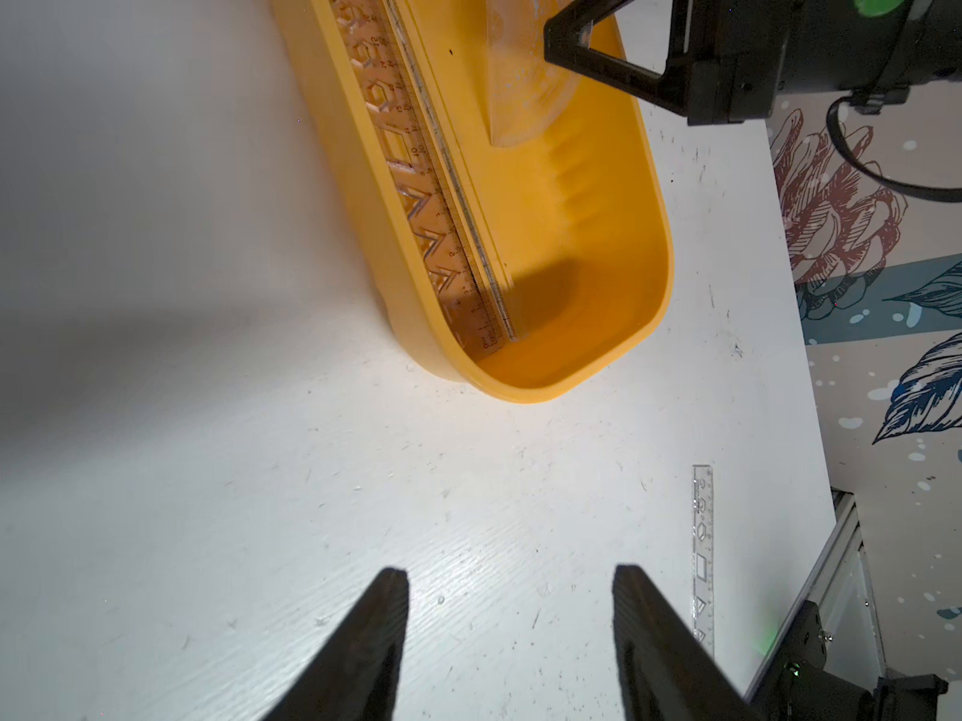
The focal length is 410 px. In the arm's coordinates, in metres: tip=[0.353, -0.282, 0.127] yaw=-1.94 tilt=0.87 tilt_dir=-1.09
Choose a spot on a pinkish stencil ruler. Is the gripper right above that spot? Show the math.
Pinkish stencil ruler: pixel (418, 175)
Where the gripper would land: (359, 502)
Offset right in the picture ≈ 0.021 m
Offset up in the picture ≈ 0.152 m
Picture right, in the arm's axes = (cos(yaw), sin(yaw)) = (cos(-1.94), sin(-1.94)) = (-0.361, -0.933)
Picture up, in the arm's axes = (-sin(yaw), cos(yaw)) = (0.933, -0.361)
Move = offset right * picture right + offset up * picture up = 0.021 * (-0.361, -0.933) + 0.152 * (0.933, -0.361) = (0.134, -0.074) m
New position = tip + move = (0.353, -0.282) + (0.134, -0.074) = (0.487, -0.356) m
Length of the move = sqrt(0.134^2 + (-0.074)^2) = 0.153 m
Lined up (within 0.02 m)? 0.153 >= 0.02, so no
